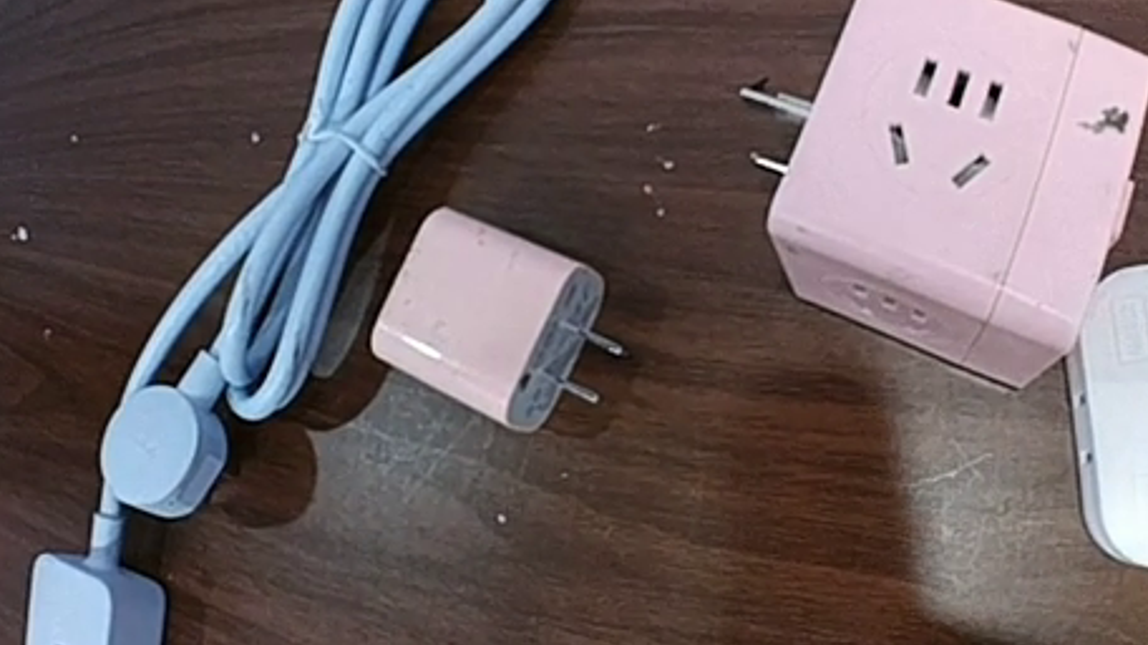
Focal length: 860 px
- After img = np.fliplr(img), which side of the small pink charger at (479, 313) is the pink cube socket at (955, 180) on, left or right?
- left
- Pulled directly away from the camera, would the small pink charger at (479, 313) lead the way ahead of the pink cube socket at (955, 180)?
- yes
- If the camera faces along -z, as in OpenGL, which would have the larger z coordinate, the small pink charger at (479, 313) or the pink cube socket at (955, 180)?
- the pink cube socket
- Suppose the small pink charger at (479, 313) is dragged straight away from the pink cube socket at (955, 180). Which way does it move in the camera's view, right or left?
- left
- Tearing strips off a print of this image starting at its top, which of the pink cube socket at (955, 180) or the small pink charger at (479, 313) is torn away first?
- the pink cube socket
